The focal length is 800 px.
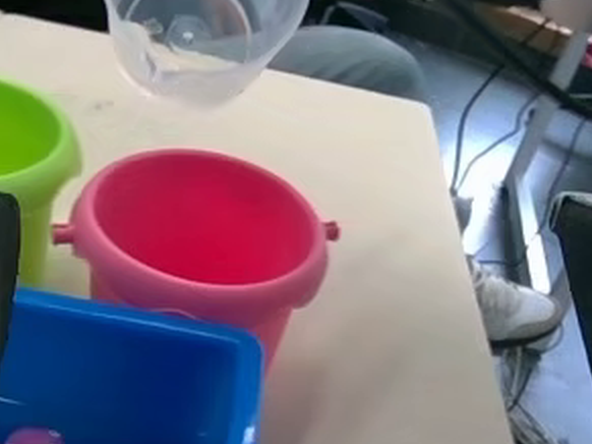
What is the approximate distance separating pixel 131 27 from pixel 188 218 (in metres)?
0.095

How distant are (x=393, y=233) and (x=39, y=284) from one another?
0.836 ft

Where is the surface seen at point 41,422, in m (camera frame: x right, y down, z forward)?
(-0.105, 0.082, 0.320)

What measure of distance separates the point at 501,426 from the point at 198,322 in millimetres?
195

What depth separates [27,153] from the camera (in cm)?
40.6

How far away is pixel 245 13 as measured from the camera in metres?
0.360

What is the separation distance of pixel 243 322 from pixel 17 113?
0.569 feet

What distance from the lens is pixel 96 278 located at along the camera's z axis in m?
0.332

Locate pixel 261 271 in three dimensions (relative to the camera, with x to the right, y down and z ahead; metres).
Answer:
(-0.018, 0.025, 0.398)

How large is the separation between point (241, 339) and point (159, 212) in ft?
0.345

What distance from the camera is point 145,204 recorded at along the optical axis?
1.249ft

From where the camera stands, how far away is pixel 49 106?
0.389 m

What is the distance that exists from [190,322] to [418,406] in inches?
6.51

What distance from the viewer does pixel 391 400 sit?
0.421 meters

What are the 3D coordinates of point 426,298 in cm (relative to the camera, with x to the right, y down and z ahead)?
(8.0, 4.8, 50.1)

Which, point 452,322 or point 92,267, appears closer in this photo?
point 92,267

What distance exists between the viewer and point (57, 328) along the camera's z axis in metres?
0.299

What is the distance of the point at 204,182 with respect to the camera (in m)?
0.390

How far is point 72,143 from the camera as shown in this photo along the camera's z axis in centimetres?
37.5
